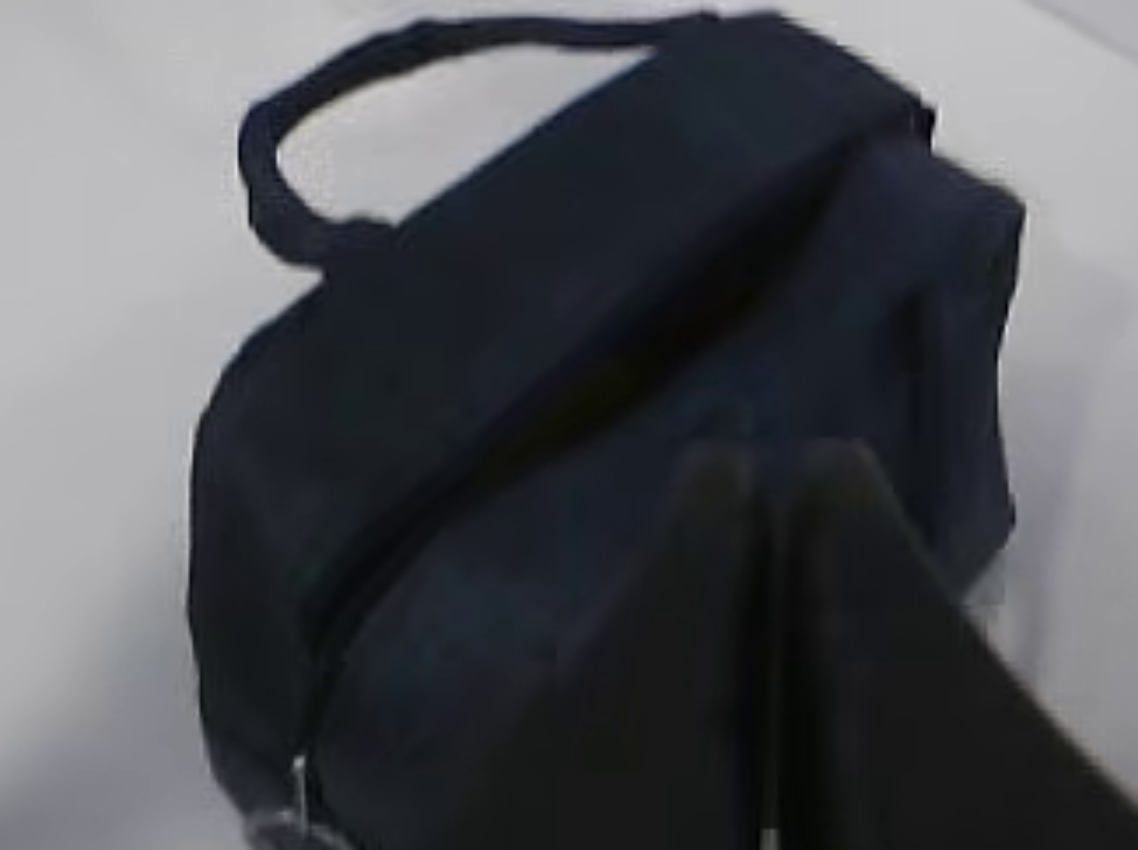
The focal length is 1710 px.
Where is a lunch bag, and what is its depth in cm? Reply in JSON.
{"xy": [540, 341], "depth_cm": 39.3}
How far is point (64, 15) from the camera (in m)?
0.76
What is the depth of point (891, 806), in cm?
7.6
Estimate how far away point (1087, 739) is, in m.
0.53
